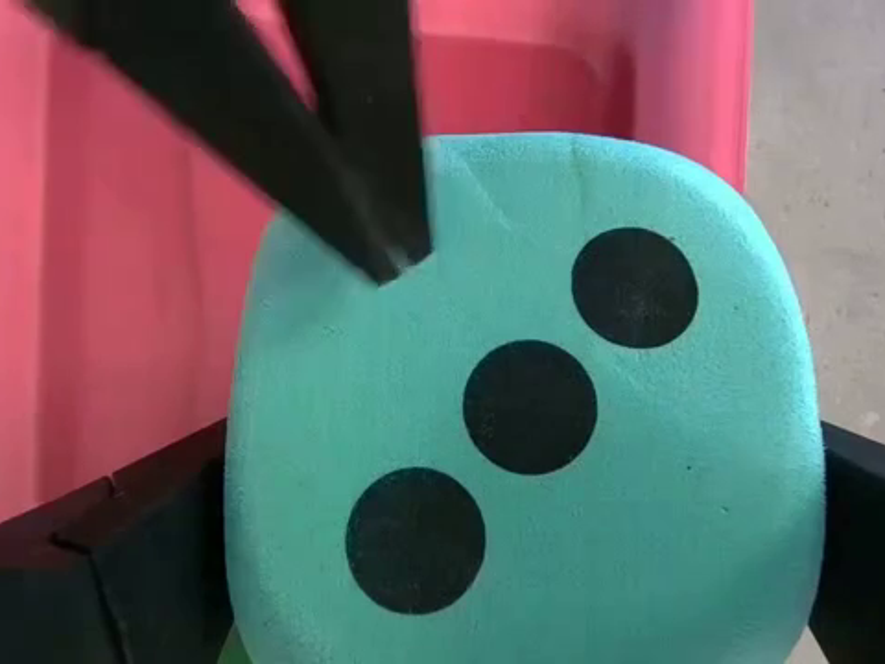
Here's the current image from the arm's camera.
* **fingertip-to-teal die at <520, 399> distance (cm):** 3.6
